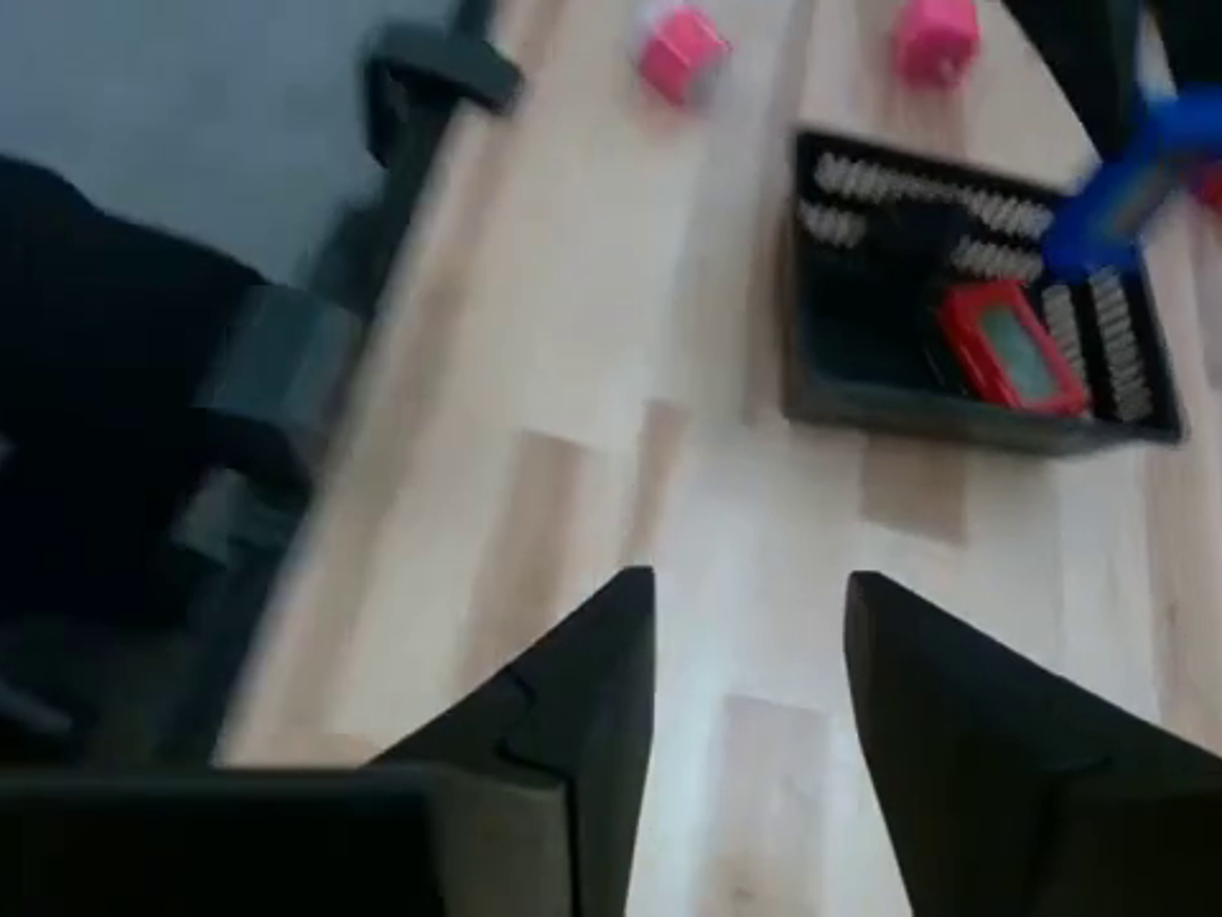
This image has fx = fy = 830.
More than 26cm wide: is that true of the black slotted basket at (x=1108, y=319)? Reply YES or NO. NO.
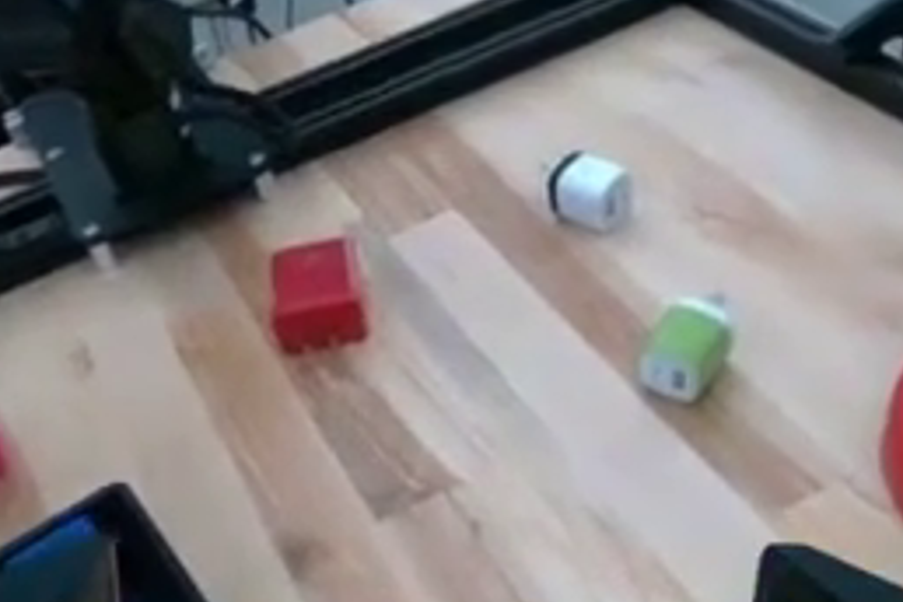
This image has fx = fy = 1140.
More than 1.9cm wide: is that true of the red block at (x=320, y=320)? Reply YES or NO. YES.
